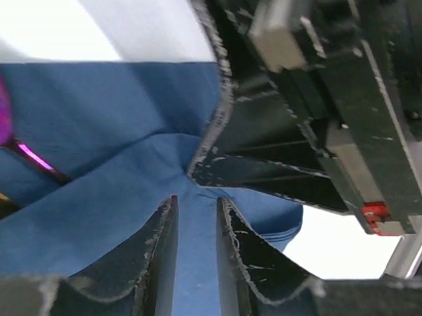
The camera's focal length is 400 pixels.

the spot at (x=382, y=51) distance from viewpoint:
85 mm
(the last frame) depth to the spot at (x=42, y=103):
142 mm
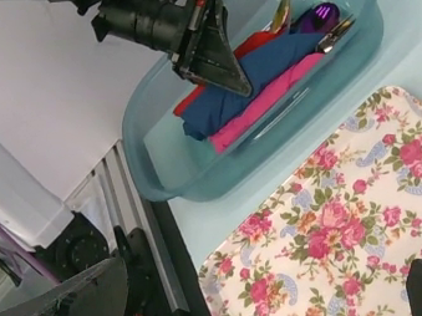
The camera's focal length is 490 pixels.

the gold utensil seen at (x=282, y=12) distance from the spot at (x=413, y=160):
294 mm
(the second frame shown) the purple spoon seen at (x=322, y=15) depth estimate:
576 mm
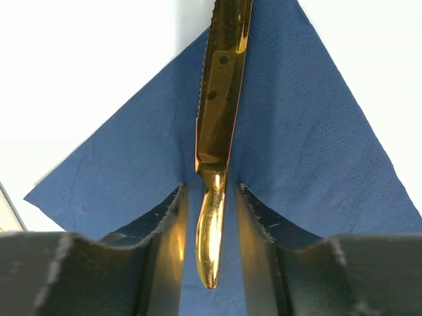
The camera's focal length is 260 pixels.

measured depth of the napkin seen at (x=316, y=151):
131 mm
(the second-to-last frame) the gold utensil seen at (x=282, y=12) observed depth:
637 mm
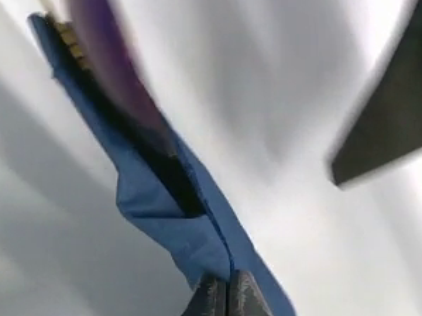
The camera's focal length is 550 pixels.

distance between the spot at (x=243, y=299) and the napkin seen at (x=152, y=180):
36 mm
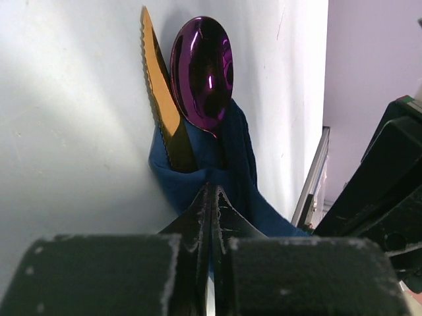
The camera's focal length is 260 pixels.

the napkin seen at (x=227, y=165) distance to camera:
163 mm
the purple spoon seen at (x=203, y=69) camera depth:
123 mm
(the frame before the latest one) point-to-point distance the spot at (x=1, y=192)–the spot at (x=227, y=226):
65 mm
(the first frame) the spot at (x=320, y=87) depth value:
99 mm
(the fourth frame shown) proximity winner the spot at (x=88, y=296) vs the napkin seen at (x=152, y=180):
The napkin seen at (x=152, y=180)
